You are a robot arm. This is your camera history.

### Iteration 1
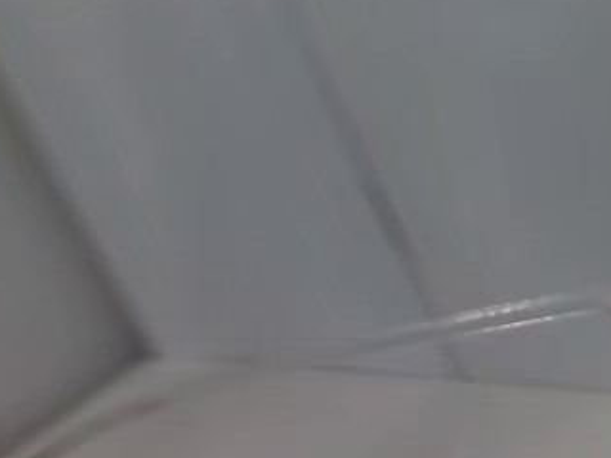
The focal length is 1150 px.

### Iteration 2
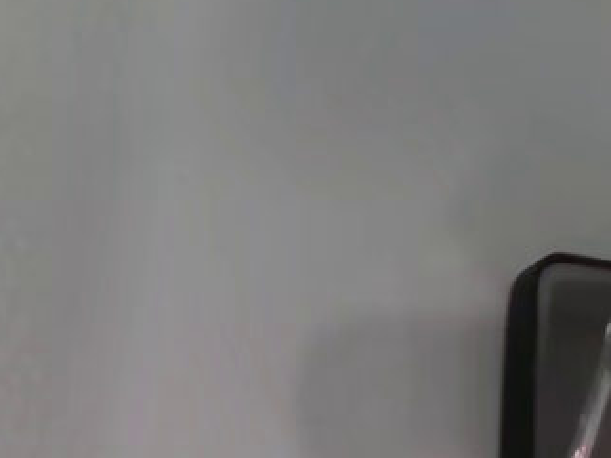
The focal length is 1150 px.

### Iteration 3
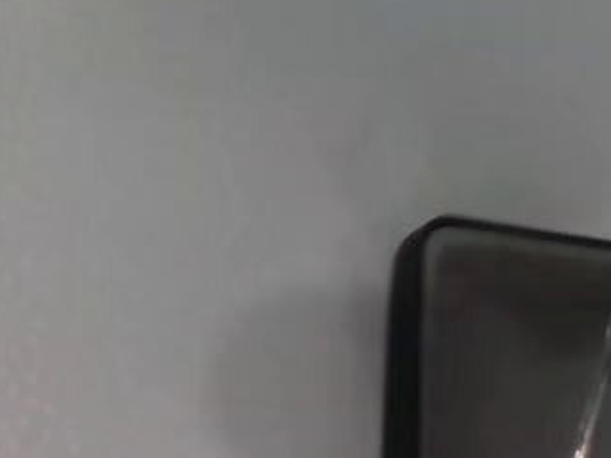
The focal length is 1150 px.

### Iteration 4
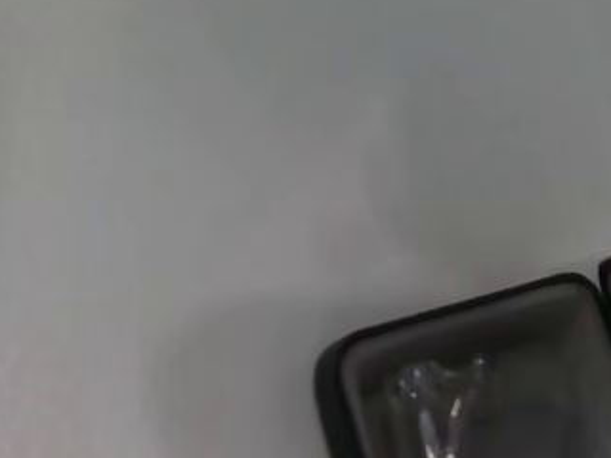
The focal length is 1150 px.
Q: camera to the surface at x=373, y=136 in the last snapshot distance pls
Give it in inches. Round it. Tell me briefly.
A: Estimated at 10 in.
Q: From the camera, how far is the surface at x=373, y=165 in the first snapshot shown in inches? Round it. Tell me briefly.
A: About 29 in.
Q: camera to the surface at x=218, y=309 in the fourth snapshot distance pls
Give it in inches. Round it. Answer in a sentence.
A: It's about 9 in away.
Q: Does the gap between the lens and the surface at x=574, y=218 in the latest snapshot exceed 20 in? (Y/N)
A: N.
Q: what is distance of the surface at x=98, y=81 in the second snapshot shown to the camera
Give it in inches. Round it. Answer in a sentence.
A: Its depth is about 9 in.
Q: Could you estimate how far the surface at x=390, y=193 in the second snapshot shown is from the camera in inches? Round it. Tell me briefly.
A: Estimated at 10 in.
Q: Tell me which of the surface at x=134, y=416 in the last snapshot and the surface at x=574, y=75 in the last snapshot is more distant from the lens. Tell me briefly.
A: Looks like the surface at x=574, y=75 in the last snapshot.
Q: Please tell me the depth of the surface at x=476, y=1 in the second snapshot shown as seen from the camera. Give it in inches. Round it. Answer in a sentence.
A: That's 10 in.
